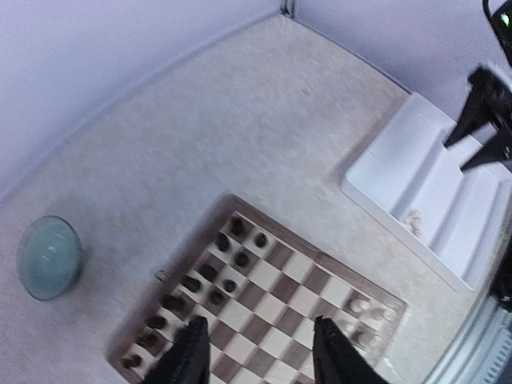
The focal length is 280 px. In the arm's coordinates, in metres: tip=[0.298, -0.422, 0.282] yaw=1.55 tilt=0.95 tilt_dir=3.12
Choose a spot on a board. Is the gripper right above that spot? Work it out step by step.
Board: at (266, 282)
Going straight down, the gripper lands at: (261, 333)
Error right in the image ≈ 0.008 m
Error up in the image ≈ 0.064 m
Image right, in the arm's axes = (cos(yaw), sin(yaw)) = (cos(1.55), sin(1.55)) = (0.021, 1.000)
Image up, in the arm's axes = (-sin(yaw), cos(yaw)) = (-1.000, 0.021)
Move = error right · image right + error up · image up = 0.008 · (0.021, 1.000) + 0.064 · (-1.000, 0.021) = (-0.064, 0.009) m
New position = tip + move = (0.298, -0.422) + (-0.064, 0.009) = (0.234, -0.413) m
Length of the move = √((-0.064)² + 0.009²) = 0.065 m
Lined up (within 0.02 m)? 0.065 ≥ 0.02, so no
